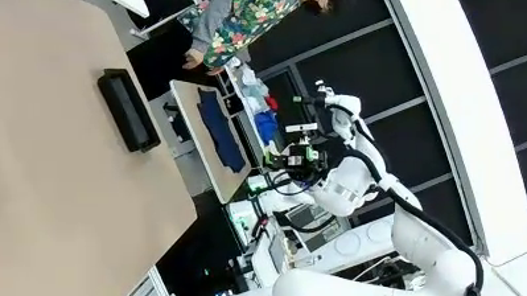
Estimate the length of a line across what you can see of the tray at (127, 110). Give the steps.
Real span ≈ 19.1 cm
Edge pixels: (108, 69), (147, 151)
Apparent span = √((147 − 108)² + (151 − 69)²) = 91 px
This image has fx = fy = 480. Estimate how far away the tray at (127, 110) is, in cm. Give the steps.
Depth = focal length × real span / apparent span = 480 × 19.1 / 91 = 100.7 cm
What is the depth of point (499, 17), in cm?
414.2
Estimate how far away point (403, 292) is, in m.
0.930
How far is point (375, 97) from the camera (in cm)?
463.8
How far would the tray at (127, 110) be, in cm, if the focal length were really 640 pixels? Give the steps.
Depth = focal length × real span / apparent span = 640 × 19.1 / 91 = 134.3 cm
